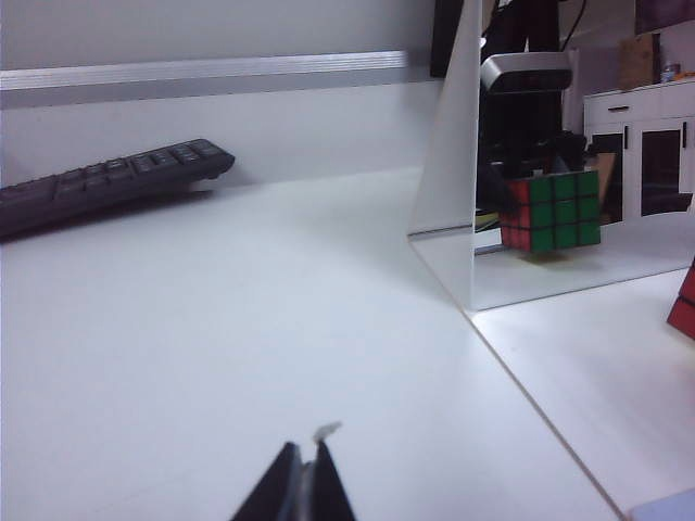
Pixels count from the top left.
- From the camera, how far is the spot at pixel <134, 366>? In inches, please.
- 10.7 inches.
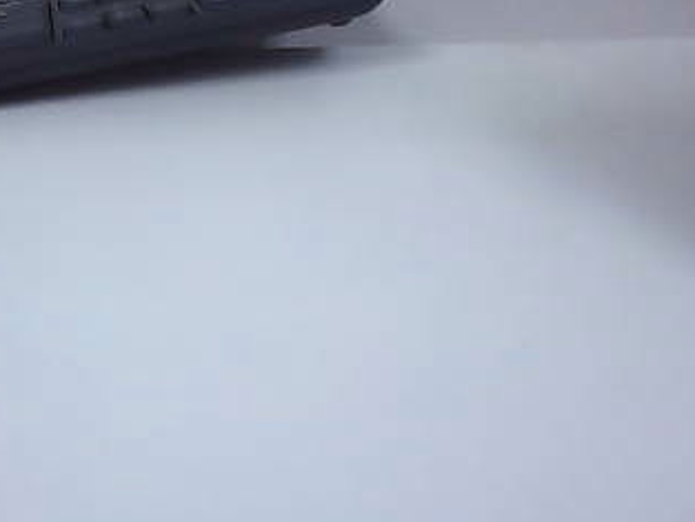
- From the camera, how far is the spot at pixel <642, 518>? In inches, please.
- 9.8 inches.
